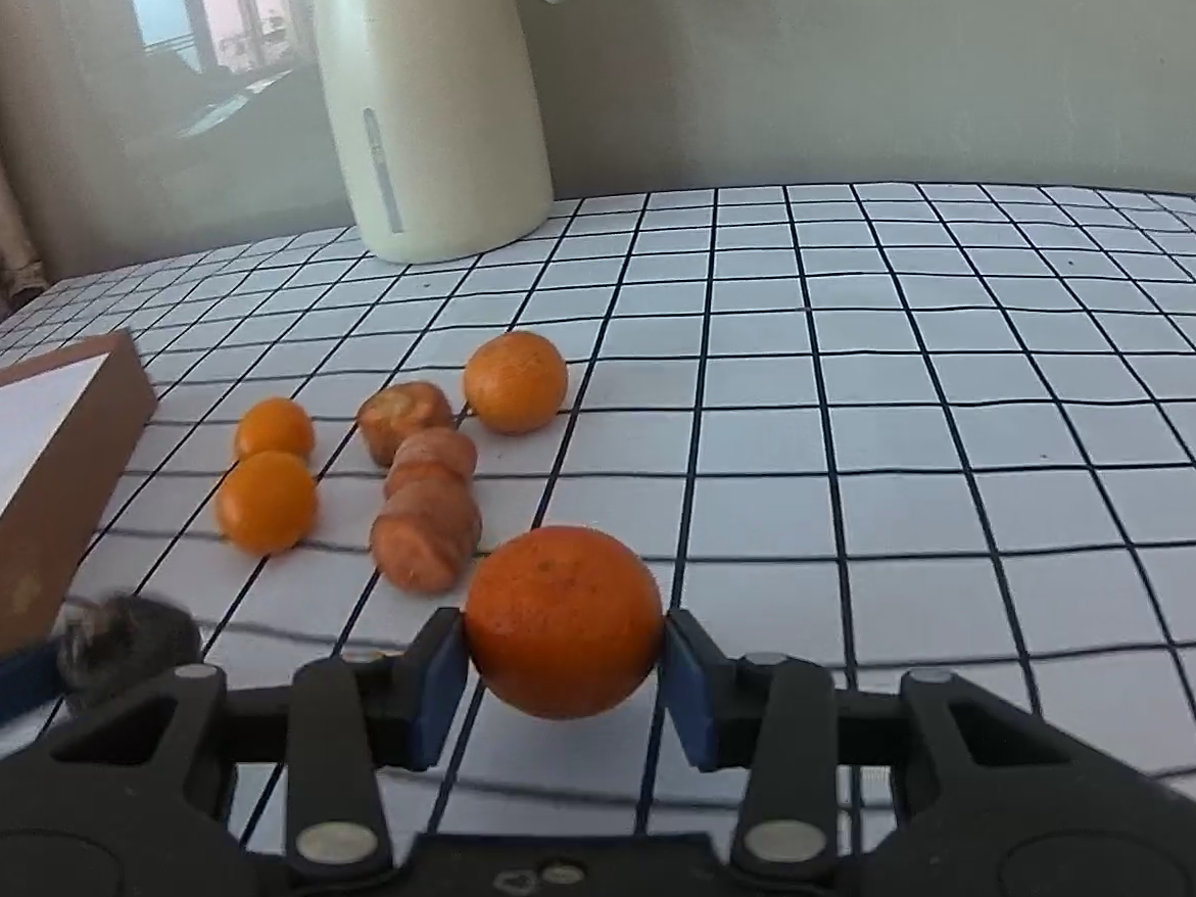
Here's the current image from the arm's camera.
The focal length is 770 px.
Q: Moving straight from the camera at a steady speed, which of the orange at [562, 611] or the cream thermos jug at [420, 44] would be reached sooner?
(A) the orange
(B) the cream thermos jug
A: (A) the orange
Q: A gripper starting at the camera moves straight at a fixed speed. Which of the orange at [562, 611] or the cream thermos jug at [420, 44] takes more time to reach?
(A) the cream thermos jug
(B) the orange
A: (A) the cream thermos jug
